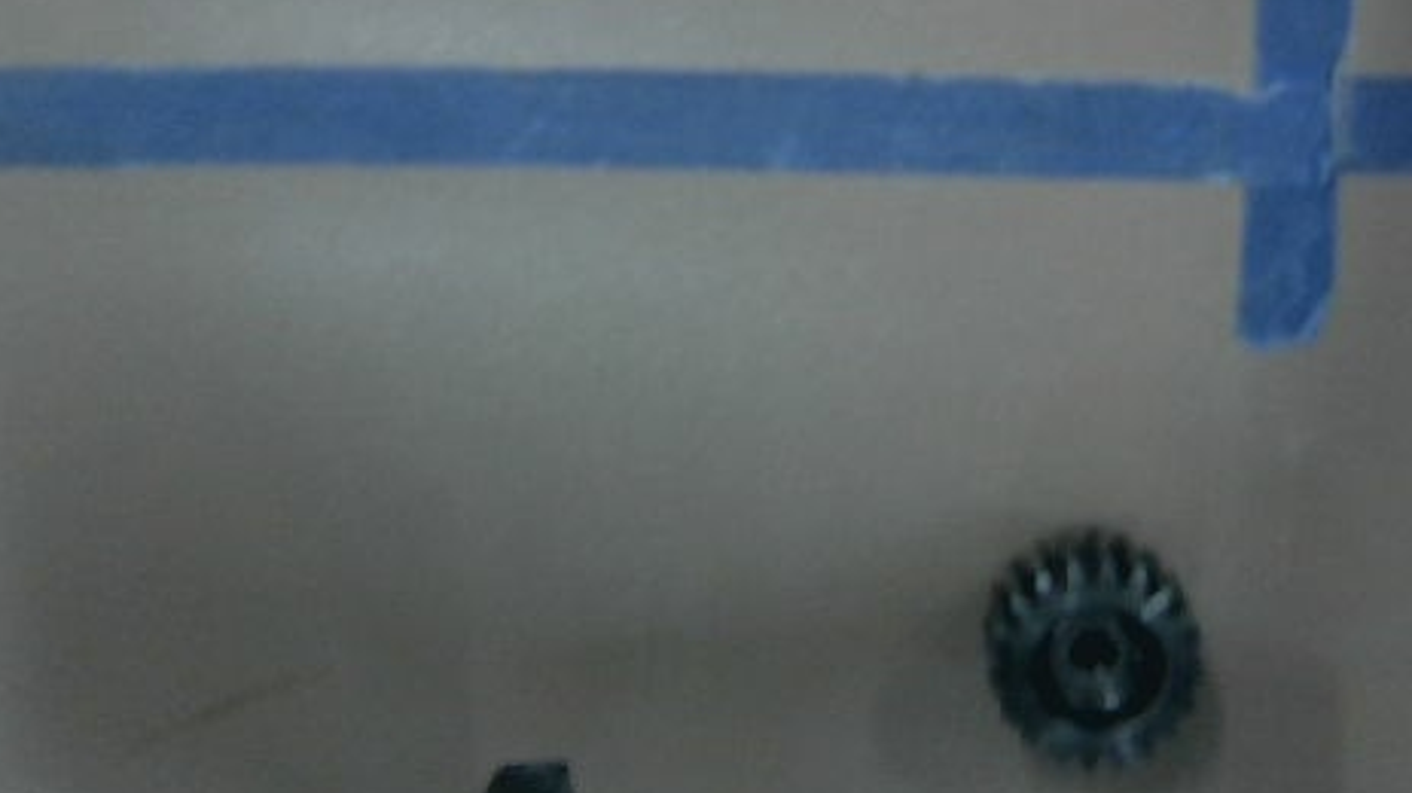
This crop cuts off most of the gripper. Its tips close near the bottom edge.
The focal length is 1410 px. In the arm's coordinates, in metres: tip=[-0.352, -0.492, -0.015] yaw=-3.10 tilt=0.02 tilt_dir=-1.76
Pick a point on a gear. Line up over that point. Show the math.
Gear: pixel (1093, 632)
Where the gripper would land: (996, 787)
Error right in the picture ≈ 0.009 m
Error up in the picture ≈ 0.022 m
Picture right, in the arm's axes = (cos(yaw), sin(yaw)) = (cos(-3.10), sin(-3.10)) = (-0.999, -0.042)
Picture up, in the arm's axes = (-sin(yaw), cos(yaw)) = (0.042, -0.999)
Move = error right × picture right + error up × picture up = 0.009 × (-0.999, -0.042) + 0.022 × (0.042, -0.999) = (-0.008, -0.022) m
Goal = tip + move = (-0.352, -0.492) + (-0.008, -0.022) = (-0.360, -0.514) m
Length of the move = √((-0.008)² + (-0.022)²) = 0.023 m
Already lined up (within 0.02 m)? 0.023 ≥ 0.02, so no
